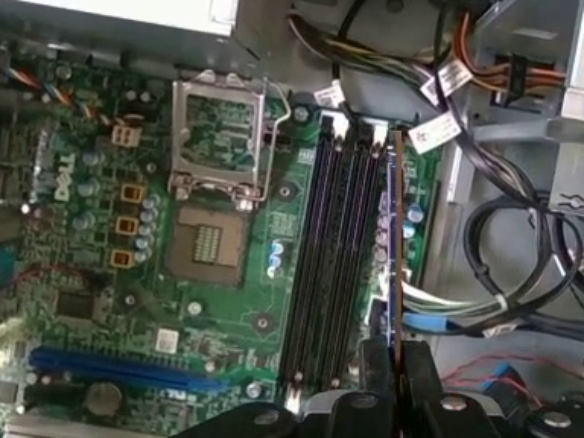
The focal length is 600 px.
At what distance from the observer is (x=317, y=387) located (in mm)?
342

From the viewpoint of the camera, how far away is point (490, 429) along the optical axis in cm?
10.4

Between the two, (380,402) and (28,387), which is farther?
(28,387)

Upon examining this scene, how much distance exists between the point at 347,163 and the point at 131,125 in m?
0.120

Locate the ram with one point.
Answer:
(393, 212)

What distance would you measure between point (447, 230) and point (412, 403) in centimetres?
22.9

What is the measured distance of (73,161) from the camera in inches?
13.54

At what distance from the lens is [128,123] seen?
336 millimetres

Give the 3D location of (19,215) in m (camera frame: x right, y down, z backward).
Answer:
(-0.150, -0.003, -0.349)

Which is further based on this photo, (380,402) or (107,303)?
(107,303)

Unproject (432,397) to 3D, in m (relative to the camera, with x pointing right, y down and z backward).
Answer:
(0.029, 0.036, -0.123)

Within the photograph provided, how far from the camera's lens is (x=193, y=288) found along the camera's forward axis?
34.7cm

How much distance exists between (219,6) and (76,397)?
258mm

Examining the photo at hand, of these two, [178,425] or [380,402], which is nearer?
[380,402]

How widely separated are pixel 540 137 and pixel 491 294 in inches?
5.63

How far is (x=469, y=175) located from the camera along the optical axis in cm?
32.9

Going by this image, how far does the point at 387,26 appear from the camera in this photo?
0.328m

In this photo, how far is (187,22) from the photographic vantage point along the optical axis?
7.37 inches
